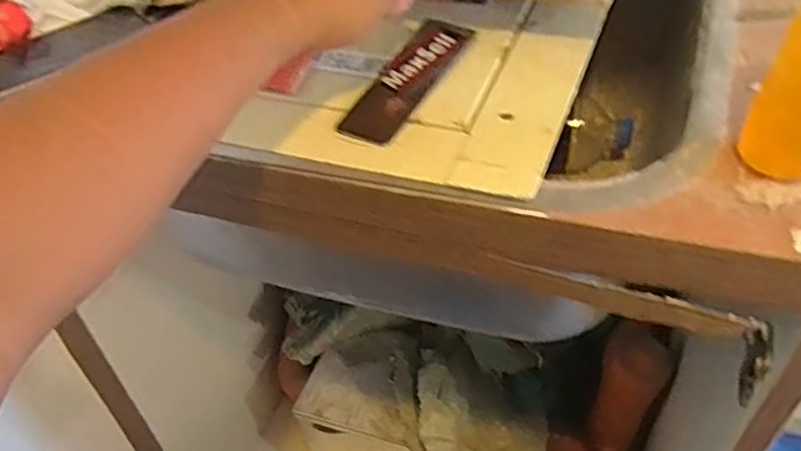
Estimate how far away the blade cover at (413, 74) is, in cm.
46.1
